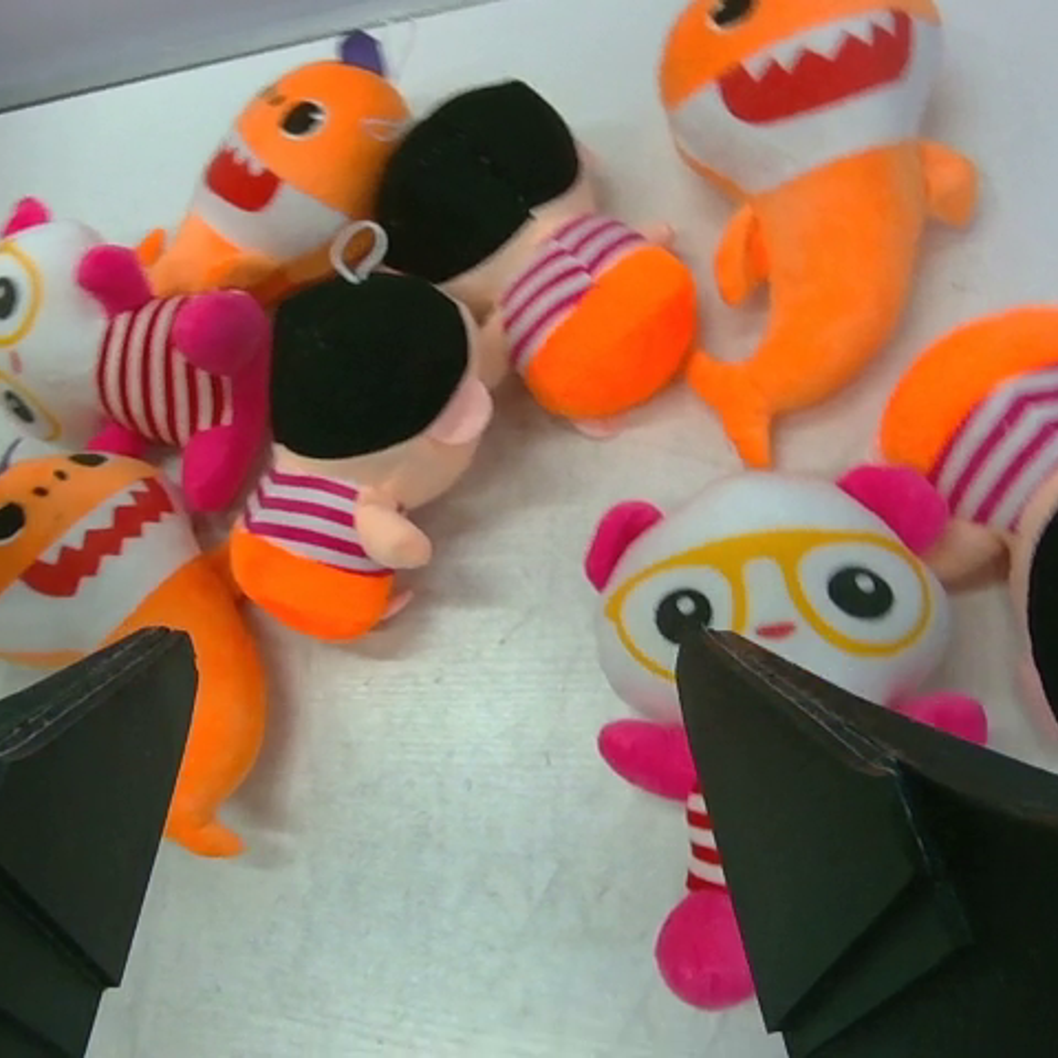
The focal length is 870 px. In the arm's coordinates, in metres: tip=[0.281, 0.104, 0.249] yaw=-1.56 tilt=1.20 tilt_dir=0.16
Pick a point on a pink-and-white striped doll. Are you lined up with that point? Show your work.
Pink-and-white striped doll: pixel (796, 563)
Spot straight below the gripper: (610, 722)
Offset right in the image ≈ 0.071 m
Offset up in the image ≈ 0.050 m
Image right, in the arm's axes = (cos(yaw), sin(yaw)) = (cos(-1.56), sin(-1.56)) = (0.011, -1.000)
Image up, in the arm's axes = (-sin(yaw), cos(yaw)) = (1.000, 0.011)
Move = offset right × image right + offset up × image up = 0.071 × (0.011, -1.000) + 0.050 × (1.000, 0.011) = (0.051, -0.070) m
Target = tip + move = (0.281, 0.104) + (0.051, -0.070) = (0.332, 0.034) m
Distance to move = √(0.051² + (-0.070)²) = 0.087 m
Lined up (within 0.02 m)? 0.087 ≥ 0.02, so no
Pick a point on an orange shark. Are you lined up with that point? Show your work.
Orange shark: pixel (796, 98)
Spot straight below the gripper: (610, 722)
Offset right in the image ≈ 0.095 m
Offset up in the image ≈ 0.249 m
Image right, in the arm's axes = (cos(yaw), sin(yaw)) = (cos(-1.56), sin(-1.56)) = (0.011, -1.000)
Image up, in the arm's axes = (-sin(yaw), cos(yaw)) = (1.000, 0.011)
Move = offset right × image right + offset up × image up = 0.095 × (0.011, -1.000) + 0.249 × (1.000, 0.011) = (0.250, -0.092) m
Target = tip + move = (0.281, 0.104) + (0.250, -0.092) = (0.531, 0.012) m
Distance to move = √(0.250² + (-0.092)²) = 0.266 m
Lined up (within 0.02 m)? 0.266 ≥ 0.02, so no
